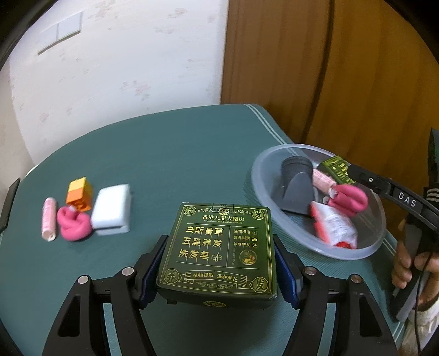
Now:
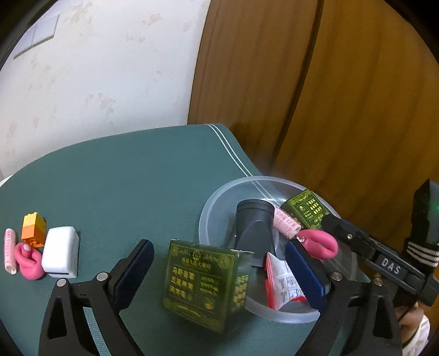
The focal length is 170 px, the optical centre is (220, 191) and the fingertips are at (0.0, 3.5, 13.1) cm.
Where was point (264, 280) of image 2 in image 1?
[312, 224]
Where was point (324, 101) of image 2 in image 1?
[345, 82]
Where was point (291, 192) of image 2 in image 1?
[324, 158]
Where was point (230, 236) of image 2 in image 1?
[277, 189]
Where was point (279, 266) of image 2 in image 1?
[326, 210]
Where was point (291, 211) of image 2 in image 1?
[326, 171]
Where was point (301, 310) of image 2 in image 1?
[353, 246]
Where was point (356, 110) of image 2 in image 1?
[372, 89]
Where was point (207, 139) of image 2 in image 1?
[244, 115]
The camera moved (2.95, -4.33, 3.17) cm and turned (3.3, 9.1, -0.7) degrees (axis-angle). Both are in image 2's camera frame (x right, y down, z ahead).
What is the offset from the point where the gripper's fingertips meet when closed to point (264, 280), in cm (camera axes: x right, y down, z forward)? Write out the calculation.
Same point in image 1: (312, 224)
Lens distortion: too large to triangulate
Depth ≈ 17.1 cm
Right of the camera ≈ 5.0 cm
Down from the camera ≈ 10.2 cm
From the fingertips = (right, down, depth) − fingertips = (5.0, 10.2, 17.1) − (0.0, 3.5, 13.1) = (5.0, 6.7, 4.0) cm
Between the fingers? no
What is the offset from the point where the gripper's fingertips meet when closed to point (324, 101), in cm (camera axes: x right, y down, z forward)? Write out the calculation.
Same point in image 1: (345, 82)
Lens distortion: too large to triangulate
Depth ≈ 20.9 cm
Right of the camera ≈ 16.9 cm
Down from the camera ≈ -14.7 cm
From the fingertips = (right, down, depth) − fingertips = (16.9, -14.7, 20.9) − (0.0, 3.5, 13.1) = (16.9, -18.2, 7.8) cm
Between the fingers? no
